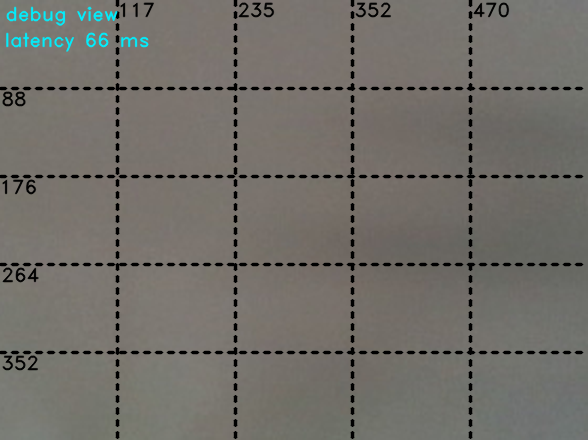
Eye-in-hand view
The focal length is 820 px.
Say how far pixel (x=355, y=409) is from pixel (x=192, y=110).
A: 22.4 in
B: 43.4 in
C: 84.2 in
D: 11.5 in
D

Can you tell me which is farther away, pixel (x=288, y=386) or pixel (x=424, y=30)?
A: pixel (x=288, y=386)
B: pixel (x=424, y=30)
A

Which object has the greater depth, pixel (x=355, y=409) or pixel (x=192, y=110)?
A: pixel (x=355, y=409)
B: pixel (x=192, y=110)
A

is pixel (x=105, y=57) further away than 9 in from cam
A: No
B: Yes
B

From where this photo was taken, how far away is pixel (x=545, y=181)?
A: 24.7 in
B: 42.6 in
A

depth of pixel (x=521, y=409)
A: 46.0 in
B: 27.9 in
B

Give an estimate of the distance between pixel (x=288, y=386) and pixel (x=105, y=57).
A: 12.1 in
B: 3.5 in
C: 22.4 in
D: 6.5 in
A

